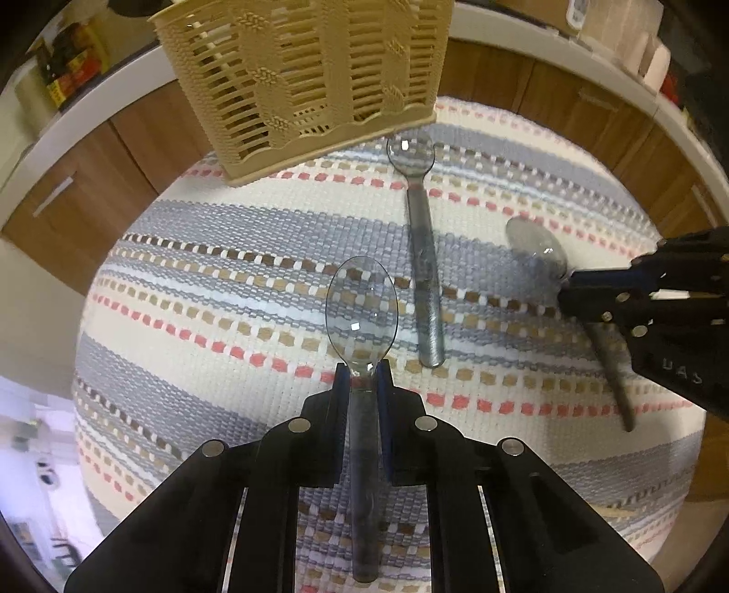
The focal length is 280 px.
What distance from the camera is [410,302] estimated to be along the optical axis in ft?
0.477

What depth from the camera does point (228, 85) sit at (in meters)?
0.110

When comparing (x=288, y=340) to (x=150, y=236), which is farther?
(x=150, y=236)

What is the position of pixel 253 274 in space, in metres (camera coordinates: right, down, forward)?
(-0.065, -0.016, 0.155)

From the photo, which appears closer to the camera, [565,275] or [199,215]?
[565,275]

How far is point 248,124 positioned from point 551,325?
0.223m

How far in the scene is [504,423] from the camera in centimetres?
12.1

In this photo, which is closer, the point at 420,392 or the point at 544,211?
the point at 420,392

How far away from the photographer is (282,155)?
0.578ft

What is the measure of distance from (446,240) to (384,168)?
0.071m

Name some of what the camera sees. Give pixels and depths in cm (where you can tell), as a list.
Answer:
- beige woven-look utensil basket [310, 78]: 12.8 cm
- striped woven mat [228, 283]: 15.3 cm
- clear grey plastic spoon [362, 310]

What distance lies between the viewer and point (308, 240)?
161 mm

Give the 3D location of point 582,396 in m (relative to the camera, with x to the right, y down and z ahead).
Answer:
(0.129, 0.056, 0.121)

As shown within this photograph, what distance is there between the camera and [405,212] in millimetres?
166

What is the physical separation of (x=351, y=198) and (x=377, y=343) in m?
0.095

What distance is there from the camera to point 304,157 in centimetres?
18.3

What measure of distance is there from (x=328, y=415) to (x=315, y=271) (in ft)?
0.288

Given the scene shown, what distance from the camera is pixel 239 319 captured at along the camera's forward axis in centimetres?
14.5
